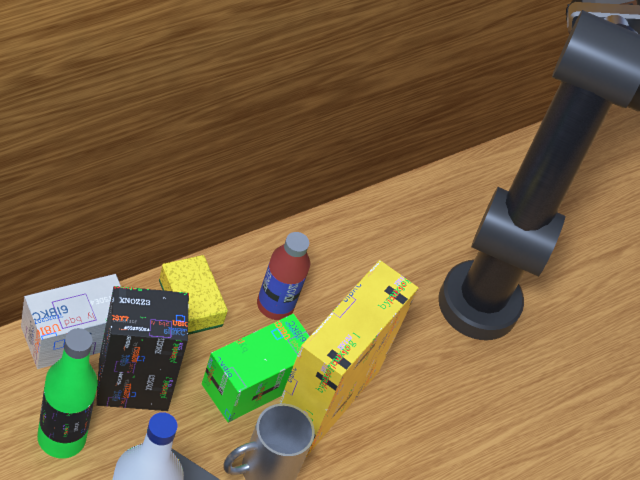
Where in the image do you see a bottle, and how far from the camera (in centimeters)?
(284, 277), 206.4 centimeters

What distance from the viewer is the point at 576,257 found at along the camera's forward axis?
231.4 centimetres

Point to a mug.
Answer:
[279,435]

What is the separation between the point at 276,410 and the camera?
1.960m

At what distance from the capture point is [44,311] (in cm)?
199.1

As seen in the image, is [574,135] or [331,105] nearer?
[574,135]

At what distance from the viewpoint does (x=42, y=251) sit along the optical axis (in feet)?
8.686

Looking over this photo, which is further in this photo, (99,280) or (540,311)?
(540,311)

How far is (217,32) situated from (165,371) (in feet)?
2.164

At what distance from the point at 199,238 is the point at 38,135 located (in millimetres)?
592

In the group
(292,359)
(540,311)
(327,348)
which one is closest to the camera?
(327,348)

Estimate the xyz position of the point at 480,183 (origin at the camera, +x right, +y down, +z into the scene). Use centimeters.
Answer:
(23.4, -8.2, 235.5)

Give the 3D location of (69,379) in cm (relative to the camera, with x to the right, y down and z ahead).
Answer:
(-28.5, 15.9, 183.4)

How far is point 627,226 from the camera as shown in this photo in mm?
2367

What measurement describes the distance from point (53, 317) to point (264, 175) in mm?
920

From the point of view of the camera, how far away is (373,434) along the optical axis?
2.076 metres

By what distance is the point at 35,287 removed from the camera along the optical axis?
273.0 centimetres

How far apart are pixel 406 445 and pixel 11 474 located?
0.502m

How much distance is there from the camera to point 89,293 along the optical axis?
2020 millimetres
